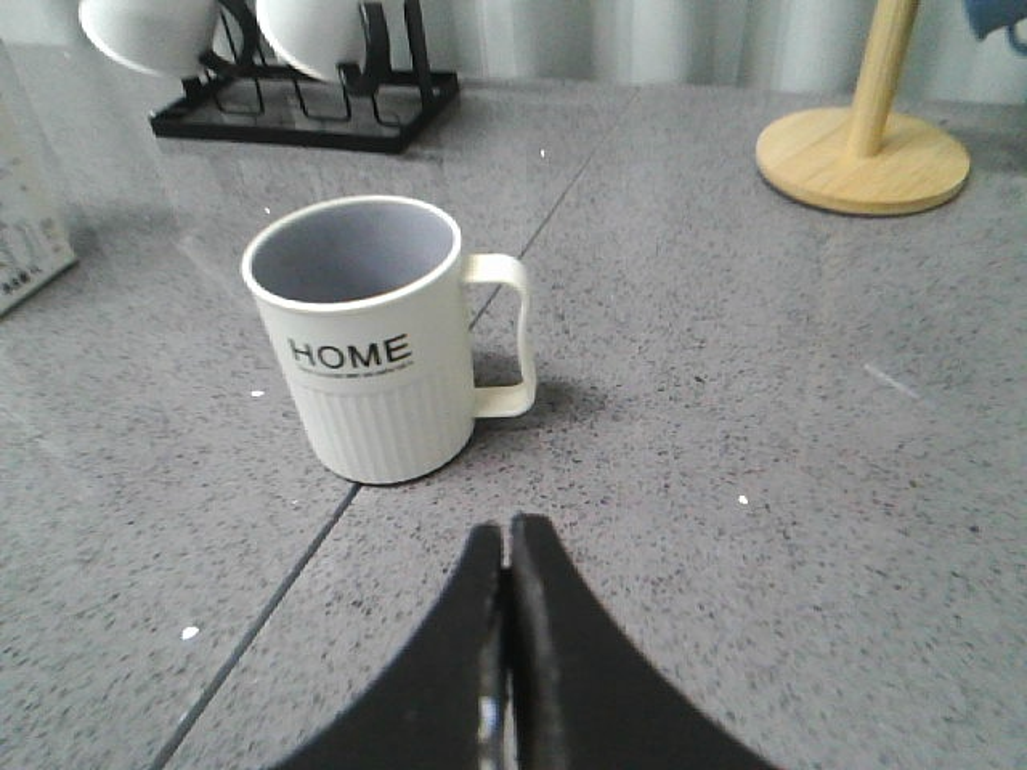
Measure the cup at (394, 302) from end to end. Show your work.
True size ≈ 11.5 cm
Edge pixels: (352, 197), (456, 453)
Size in pixels = √((456 − 352)² + (453 − 197)²) = 276 px
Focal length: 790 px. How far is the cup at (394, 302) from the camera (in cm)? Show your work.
Depth = focal length × true size ÷ size in pixels = 790 × 11.5 ÷ 276 = 32.9 cm
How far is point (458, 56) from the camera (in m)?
0.700
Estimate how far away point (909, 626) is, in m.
0.271
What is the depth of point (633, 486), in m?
0.327
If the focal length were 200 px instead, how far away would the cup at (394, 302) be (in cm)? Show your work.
Depth = focal length × true size ÷ size in pixels = 200 × 11.5 ÷ 276 = 8.3 cm
